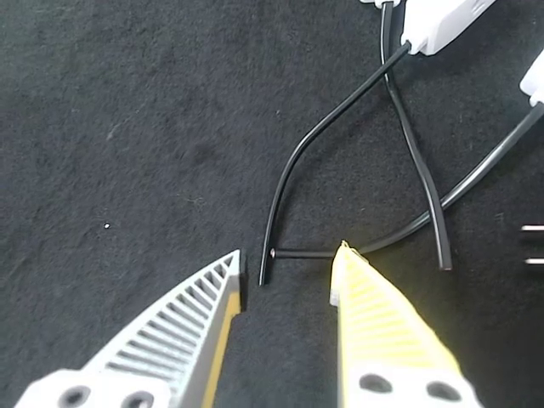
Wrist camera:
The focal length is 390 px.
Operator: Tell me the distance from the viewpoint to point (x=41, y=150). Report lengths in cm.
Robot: 21.7
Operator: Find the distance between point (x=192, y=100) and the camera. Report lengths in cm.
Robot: 20.5
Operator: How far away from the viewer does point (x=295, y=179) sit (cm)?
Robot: 18.2
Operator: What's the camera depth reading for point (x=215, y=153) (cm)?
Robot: 19.4
